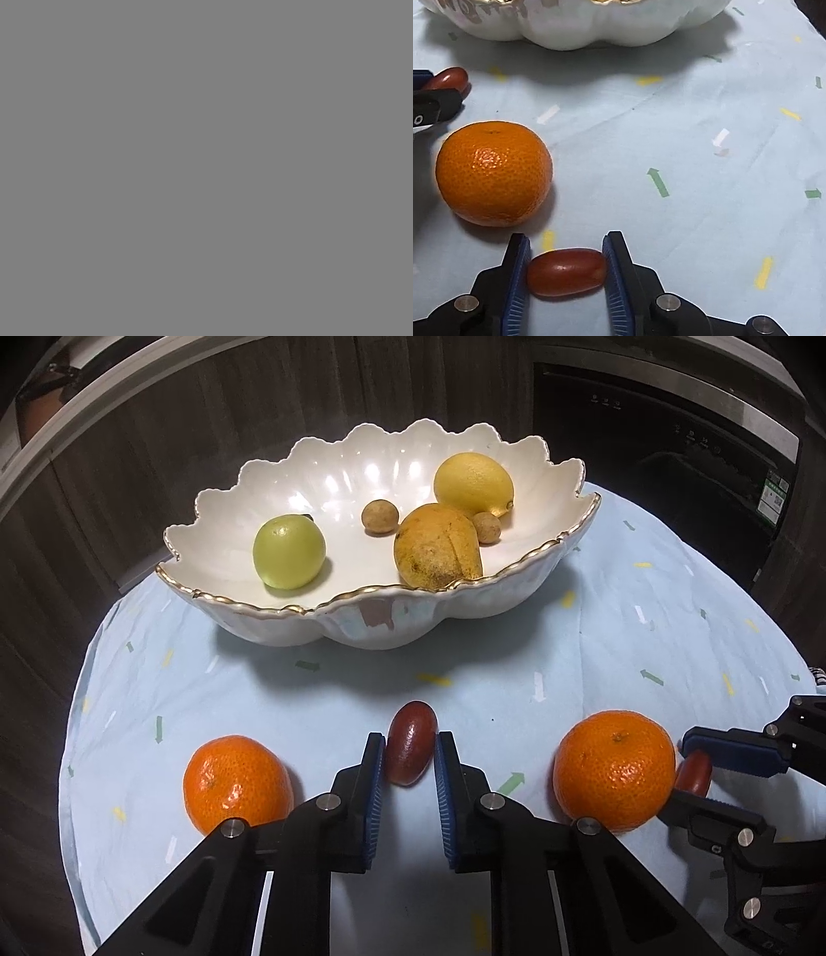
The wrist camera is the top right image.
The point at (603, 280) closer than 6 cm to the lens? no
